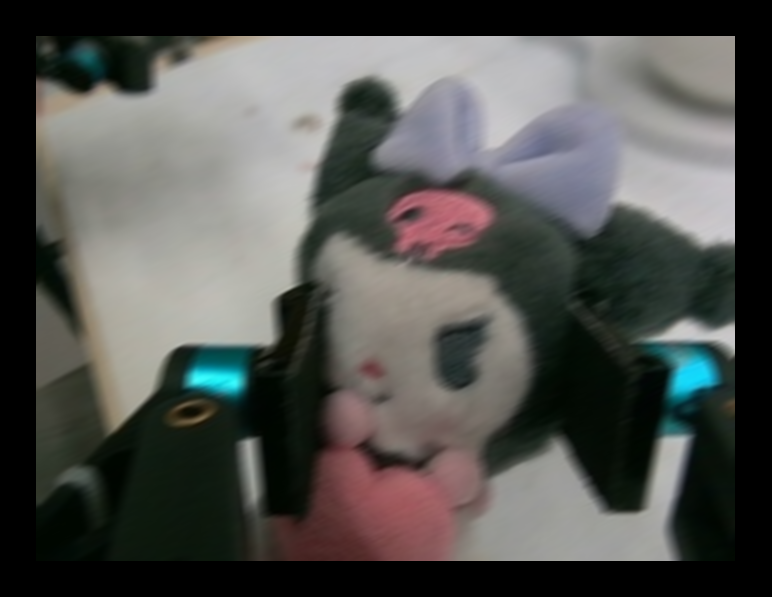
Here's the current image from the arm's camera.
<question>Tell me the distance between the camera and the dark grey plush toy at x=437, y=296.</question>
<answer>6.9 cm</answer>
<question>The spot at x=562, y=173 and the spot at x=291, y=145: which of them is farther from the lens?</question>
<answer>the spot at x=291, y=145</answer>
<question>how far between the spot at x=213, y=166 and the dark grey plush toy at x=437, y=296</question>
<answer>31.2 cm</answer>
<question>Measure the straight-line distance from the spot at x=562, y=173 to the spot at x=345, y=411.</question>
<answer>4.8 cm</answer>
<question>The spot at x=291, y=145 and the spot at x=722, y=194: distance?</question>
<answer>25.9 cm</answer>
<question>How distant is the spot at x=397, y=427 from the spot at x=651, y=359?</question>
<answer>3.6 cm</answer>
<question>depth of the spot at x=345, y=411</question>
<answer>7.4 cm</answer>
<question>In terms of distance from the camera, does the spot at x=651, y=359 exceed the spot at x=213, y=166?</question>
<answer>no</answer>
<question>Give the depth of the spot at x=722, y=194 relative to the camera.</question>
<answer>26.8 cm</answer>
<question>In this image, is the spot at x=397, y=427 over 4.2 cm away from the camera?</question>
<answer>yes</answer>
